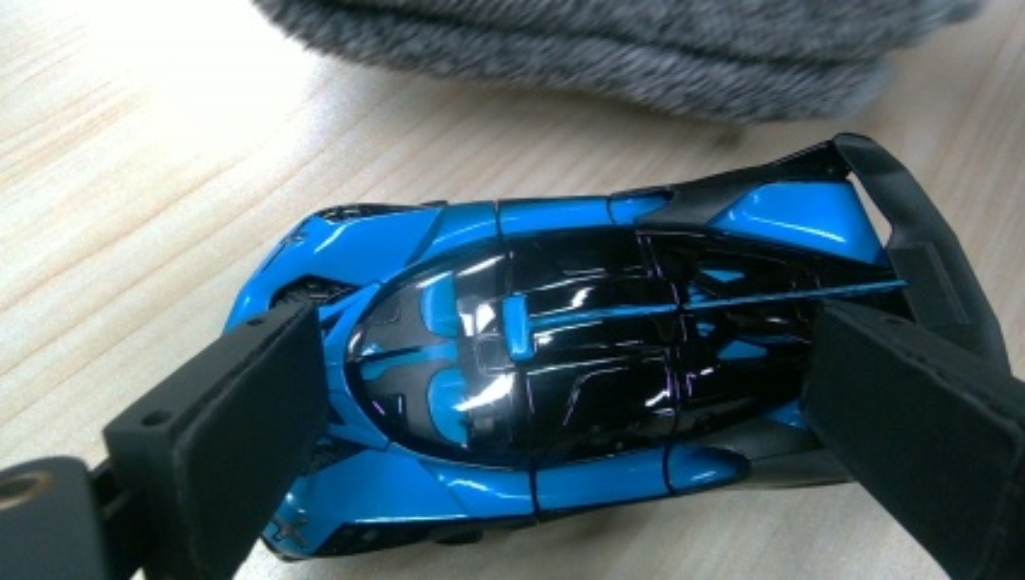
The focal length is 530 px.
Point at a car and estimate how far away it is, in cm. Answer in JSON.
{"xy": [571, 334], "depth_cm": 9.2}
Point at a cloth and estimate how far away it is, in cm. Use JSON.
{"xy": [745, 61], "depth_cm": 12.4}
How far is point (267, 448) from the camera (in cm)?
7.0
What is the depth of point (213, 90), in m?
0.151
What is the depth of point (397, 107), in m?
0.151
